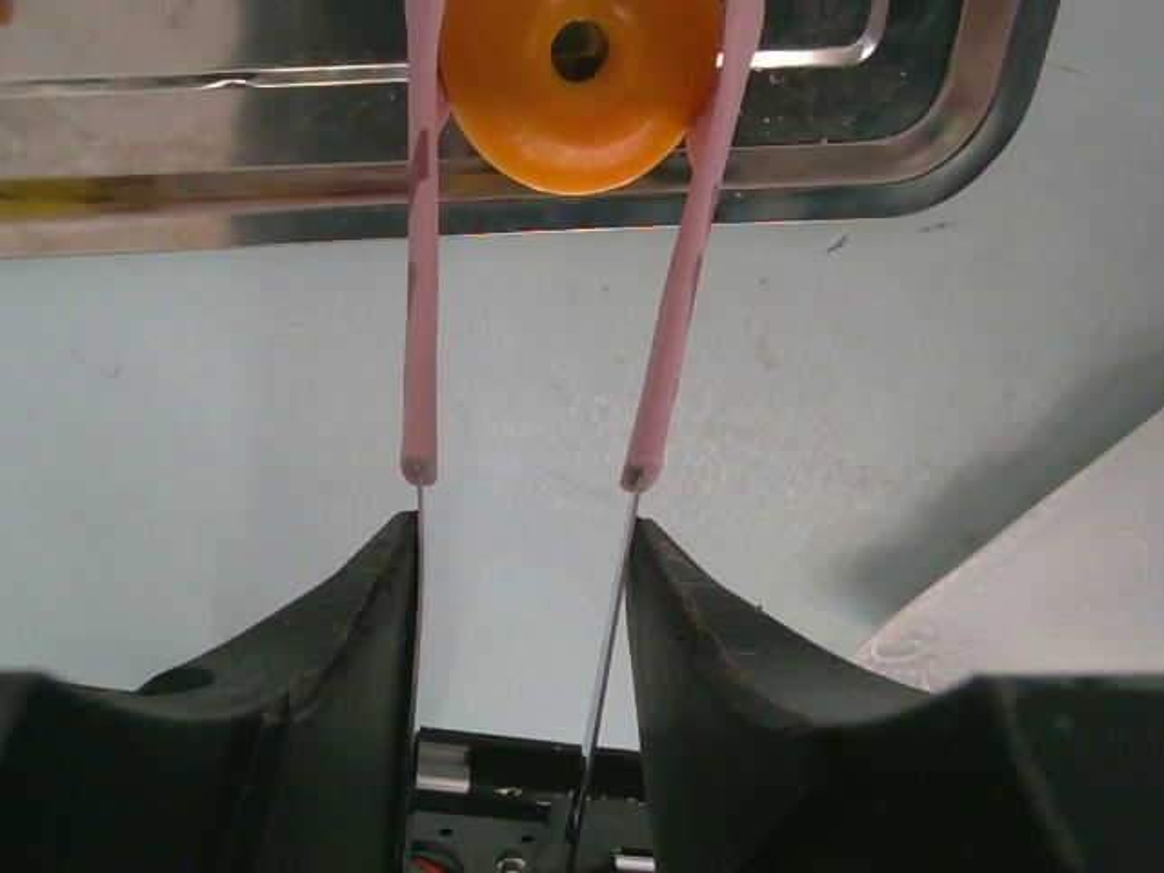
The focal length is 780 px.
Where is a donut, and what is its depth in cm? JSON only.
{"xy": [577, 77], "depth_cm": 16.8}
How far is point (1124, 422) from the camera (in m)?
0.288
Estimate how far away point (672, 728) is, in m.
0.108
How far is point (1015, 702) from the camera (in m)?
0.037
